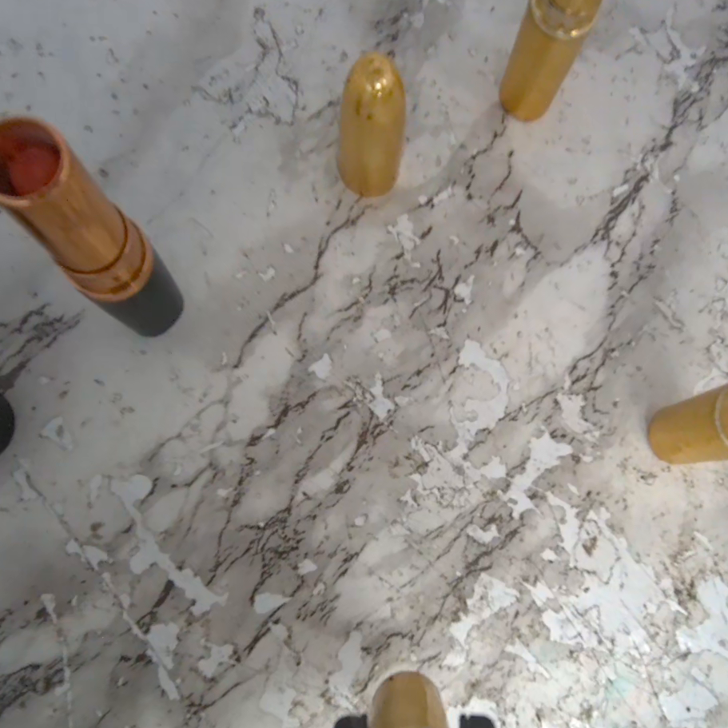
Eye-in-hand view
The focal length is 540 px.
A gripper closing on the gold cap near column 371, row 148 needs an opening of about 18 mm.
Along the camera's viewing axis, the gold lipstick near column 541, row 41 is 149 mm out.
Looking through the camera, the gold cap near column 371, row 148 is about 148 mm away.
